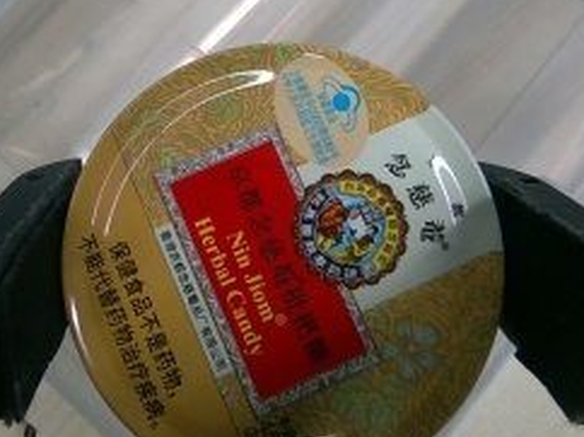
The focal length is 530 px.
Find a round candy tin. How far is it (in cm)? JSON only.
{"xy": [285, 261], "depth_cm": 7.8}
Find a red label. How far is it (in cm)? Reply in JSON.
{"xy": [285, 310], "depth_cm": 7.7}
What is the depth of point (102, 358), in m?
0.077
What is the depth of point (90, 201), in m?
0.080
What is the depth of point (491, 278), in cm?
7.9
